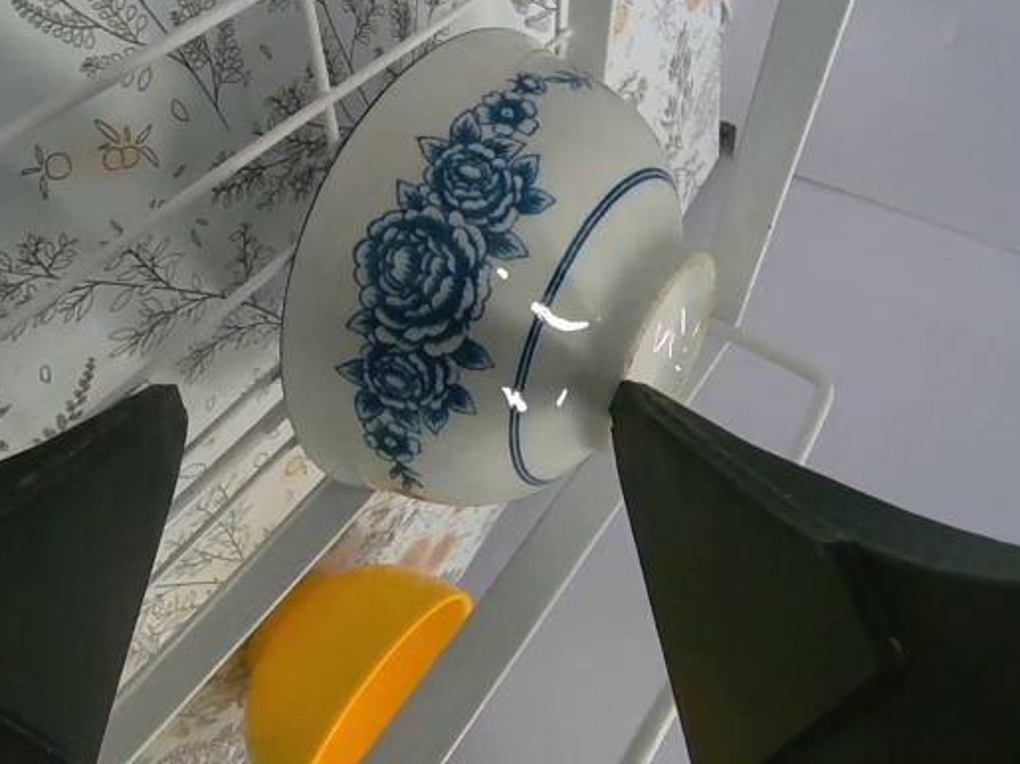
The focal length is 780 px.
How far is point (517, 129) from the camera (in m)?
0.140
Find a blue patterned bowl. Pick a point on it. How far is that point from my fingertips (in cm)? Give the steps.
Where the fingertips would meet: at (395, 398), depth ~ 14.9 cm
Blue patterned bowl: at (496, 268), depth ~ 13.3 cm
Forward = object depth - fingertip depth = 13.3 - 14.9 = -1.6 cm
Right of the fingertips ~ 1.7 cm
Down from the fingertips ~ -2.4 cm
Straight-line distance = sqrt(forward**2 + right**2 + down**2) = sqrt((-1.6)**2 + 1.7**2 + (-2.4)**2) = 3.3 cm
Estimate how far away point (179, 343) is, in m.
0.207
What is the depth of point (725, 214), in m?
0.203
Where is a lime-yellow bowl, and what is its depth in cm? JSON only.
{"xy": [347, 646], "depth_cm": 28.3}
